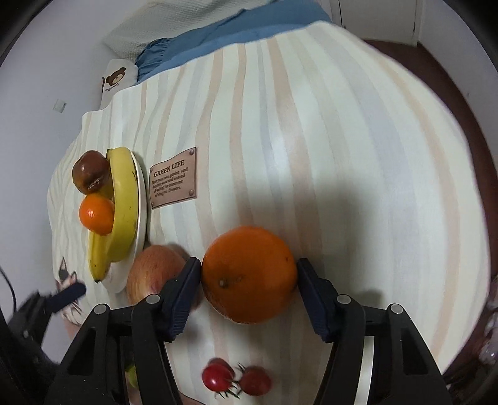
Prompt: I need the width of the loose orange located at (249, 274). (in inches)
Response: 2.0 in

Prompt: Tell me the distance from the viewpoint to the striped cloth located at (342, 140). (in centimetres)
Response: 9.7 cm

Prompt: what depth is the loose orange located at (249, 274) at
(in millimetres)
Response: 89 mm

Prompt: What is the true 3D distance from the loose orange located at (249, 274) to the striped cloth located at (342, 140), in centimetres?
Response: 9.1 cm

